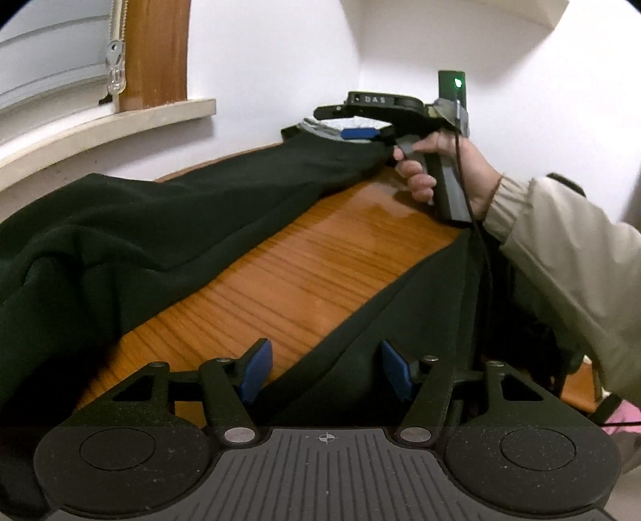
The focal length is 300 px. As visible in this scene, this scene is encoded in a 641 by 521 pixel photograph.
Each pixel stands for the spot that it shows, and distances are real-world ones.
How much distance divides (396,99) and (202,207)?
0.23 metres

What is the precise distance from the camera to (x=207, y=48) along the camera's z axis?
0.35 metres

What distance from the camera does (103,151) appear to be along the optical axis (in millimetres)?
297

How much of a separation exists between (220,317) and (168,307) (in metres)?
0.04

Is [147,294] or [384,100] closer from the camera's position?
[147,294]

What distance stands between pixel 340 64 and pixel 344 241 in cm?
63.5

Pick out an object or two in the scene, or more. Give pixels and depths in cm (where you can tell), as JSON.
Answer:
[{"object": "glossy orange-brown wooden table", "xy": [305, 273], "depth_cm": 23.7}, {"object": "beige sleeve", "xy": [561, 249]}]

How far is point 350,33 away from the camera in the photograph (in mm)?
626

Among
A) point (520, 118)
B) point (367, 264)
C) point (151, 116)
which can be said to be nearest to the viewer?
point (367, 264)

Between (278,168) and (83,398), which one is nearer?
(83,398)

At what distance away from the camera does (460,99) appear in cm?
27.4

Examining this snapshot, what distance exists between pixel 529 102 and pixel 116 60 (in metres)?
0.90

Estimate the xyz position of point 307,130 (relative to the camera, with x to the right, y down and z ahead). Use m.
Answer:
(-0.040, -0.286, 0.576)

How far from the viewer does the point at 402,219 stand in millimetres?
331

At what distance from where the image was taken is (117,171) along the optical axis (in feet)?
1.08

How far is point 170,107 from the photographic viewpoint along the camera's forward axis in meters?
0.33

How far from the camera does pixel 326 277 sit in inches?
9.27

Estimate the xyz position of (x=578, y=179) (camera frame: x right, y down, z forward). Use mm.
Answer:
(705, -254, 597)
